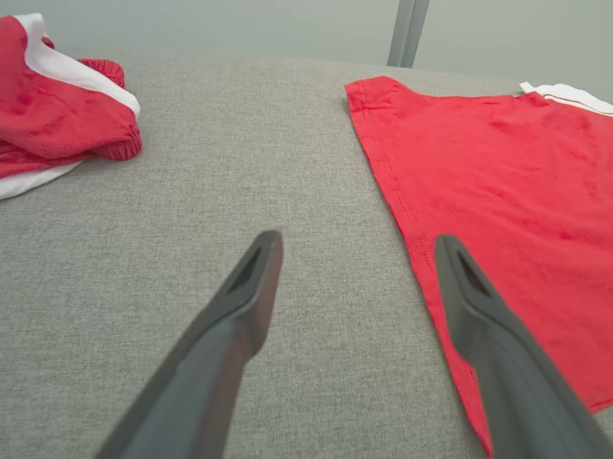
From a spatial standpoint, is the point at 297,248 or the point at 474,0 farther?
the point at 474,0

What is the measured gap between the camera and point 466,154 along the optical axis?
1.001 feet

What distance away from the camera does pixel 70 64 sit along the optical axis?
0.852ft

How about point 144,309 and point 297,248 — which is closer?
point 144,309

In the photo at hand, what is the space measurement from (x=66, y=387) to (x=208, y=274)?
7.9 cm

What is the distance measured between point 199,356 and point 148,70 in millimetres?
381

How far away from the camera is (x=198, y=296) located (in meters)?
0.204

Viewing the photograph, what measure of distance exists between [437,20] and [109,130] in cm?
70.6

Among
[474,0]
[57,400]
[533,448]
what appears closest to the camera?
[533,448]

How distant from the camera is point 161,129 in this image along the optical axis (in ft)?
0.975

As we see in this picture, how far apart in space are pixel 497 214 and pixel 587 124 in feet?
0.662

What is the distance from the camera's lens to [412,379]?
0.623 ft

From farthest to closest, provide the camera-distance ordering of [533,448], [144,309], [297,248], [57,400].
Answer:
1. [297,248]
2. [144,309]
3. [57,400]
4. [533,448]

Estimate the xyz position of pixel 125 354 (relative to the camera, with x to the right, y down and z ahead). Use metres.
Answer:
(-0.084, 0.059, 0.184)

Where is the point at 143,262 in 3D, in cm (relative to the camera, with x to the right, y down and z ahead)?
(-8.8, 1.8, 21.4)

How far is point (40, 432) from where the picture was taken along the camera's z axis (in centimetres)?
16.2

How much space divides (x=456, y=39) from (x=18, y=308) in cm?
83.6

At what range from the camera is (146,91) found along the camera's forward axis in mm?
342

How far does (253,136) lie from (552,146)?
0.265m

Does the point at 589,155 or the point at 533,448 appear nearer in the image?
the point at 533,448

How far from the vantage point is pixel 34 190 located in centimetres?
24.1

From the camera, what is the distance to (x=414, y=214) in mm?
252

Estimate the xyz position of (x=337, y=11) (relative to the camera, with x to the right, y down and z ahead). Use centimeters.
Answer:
(5.7, -40.5, 69.2)
